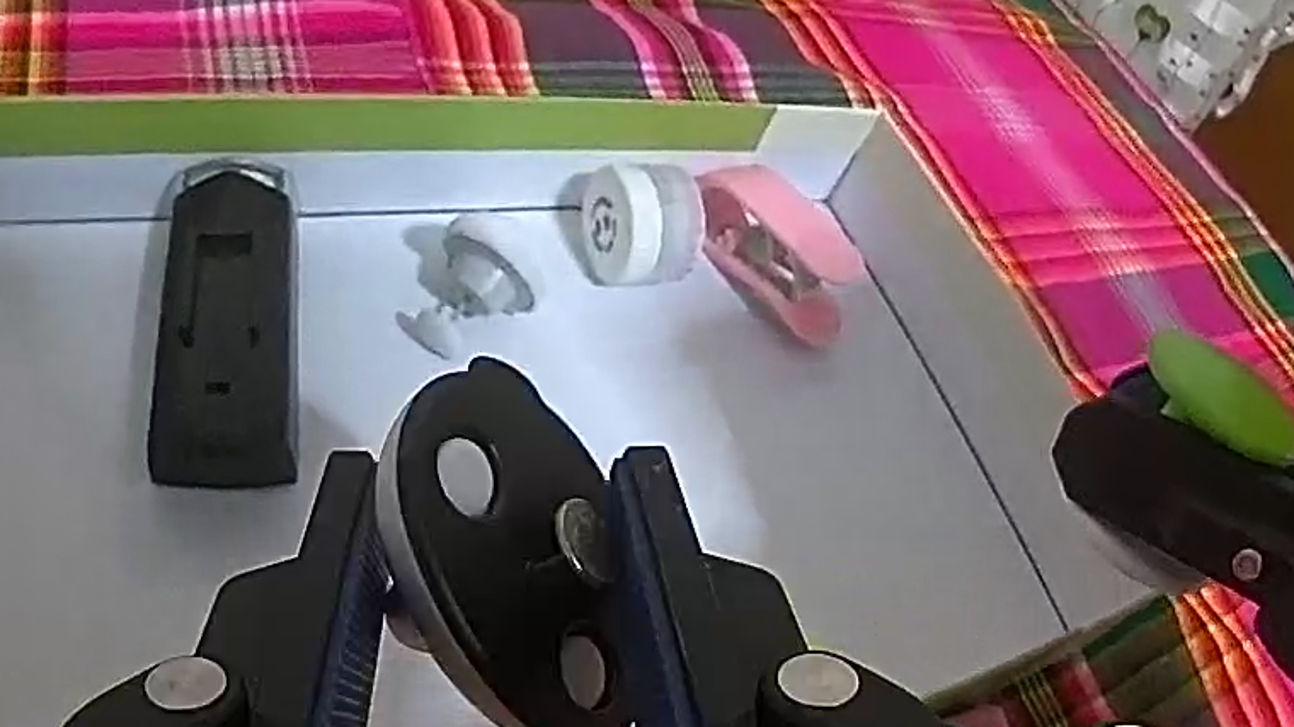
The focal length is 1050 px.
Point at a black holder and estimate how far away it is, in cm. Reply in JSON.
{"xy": [225, 344], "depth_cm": 18.4}
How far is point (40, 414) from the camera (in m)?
0.18
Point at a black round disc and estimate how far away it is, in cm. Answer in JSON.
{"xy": [506, 557], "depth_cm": 10.5}
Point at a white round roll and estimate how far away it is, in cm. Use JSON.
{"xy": [629, 225], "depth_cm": 23.0}
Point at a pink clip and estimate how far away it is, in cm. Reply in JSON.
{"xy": [778, 259], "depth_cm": 24.7}
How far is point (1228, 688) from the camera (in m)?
0.20
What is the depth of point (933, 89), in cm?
36.2
